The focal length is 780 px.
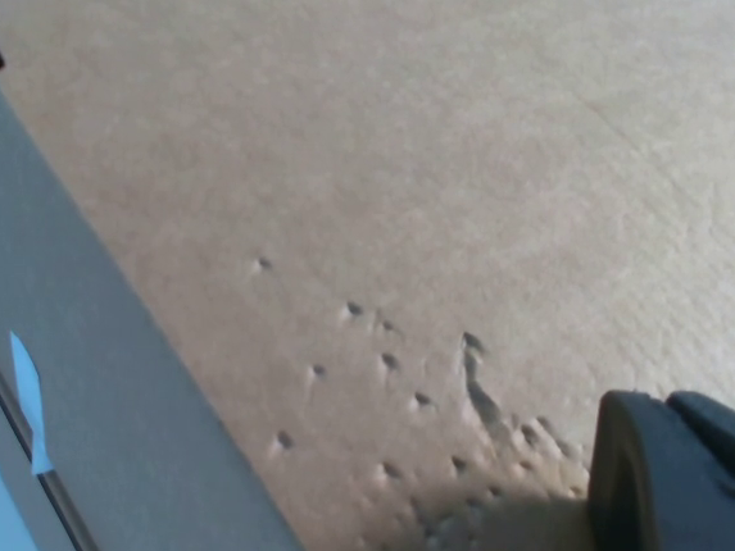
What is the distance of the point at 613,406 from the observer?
11.1 cm

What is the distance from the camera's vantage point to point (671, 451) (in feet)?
0.313

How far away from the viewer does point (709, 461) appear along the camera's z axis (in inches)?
3.69

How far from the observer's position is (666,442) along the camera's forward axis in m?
0.098

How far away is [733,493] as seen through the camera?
3.40 inches

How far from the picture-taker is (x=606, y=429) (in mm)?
113

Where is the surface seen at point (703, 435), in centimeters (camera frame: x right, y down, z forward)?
(4.3, 2.0, 10.1)

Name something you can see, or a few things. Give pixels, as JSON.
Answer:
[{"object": "grey strip", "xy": [95, 392]}]

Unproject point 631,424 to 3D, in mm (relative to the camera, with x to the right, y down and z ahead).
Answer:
(35, 20, 103)

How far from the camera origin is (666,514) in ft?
0.268

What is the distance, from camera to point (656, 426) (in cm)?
10.2
